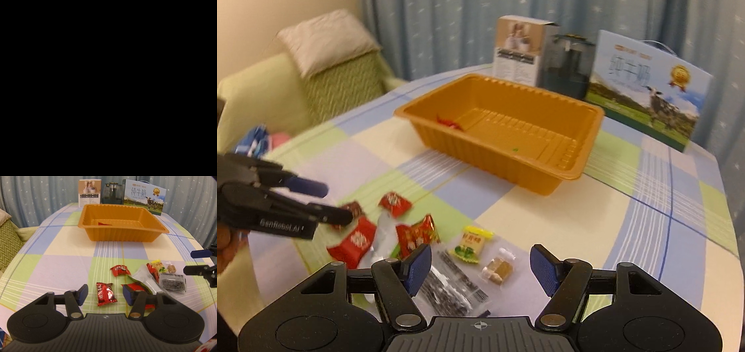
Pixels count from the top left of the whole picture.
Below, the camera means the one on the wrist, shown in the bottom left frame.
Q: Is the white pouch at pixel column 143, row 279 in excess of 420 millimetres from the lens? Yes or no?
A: no
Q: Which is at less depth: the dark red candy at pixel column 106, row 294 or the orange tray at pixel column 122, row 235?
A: The dark red candy is nearer the lens.
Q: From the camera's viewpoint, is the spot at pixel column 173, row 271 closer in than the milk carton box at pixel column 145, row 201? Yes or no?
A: yes
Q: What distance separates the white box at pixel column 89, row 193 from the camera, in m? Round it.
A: Looks like 0.50 metres.
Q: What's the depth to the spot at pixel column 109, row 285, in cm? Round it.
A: Estimated at 19 centimetres.
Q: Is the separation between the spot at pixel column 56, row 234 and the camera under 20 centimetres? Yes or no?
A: no
